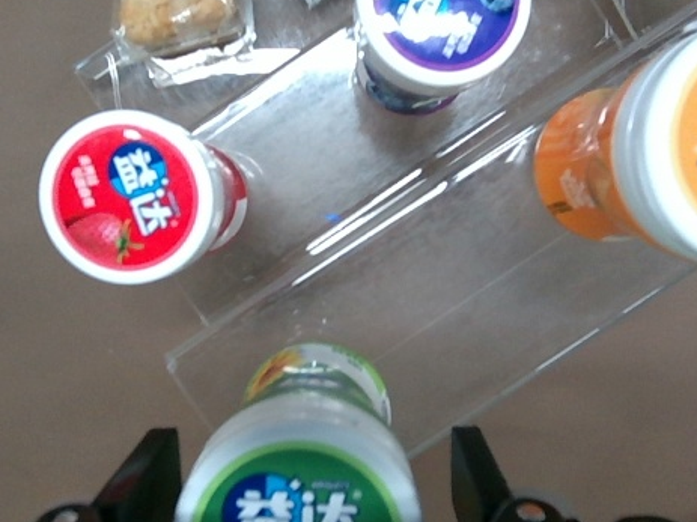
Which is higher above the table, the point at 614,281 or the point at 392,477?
point at 392,477
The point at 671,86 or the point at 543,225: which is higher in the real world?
point at 671,86
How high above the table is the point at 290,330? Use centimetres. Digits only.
14.6
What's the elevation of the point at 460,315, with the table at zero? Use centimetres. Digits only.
14.7
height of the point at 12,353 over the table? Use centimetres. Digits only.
0.0
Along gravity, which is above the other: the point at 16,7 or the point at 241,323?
point at 241,323
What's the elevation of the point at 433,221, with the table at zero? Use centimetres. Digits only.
14.6
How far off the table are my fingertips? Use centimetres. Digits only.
19.9
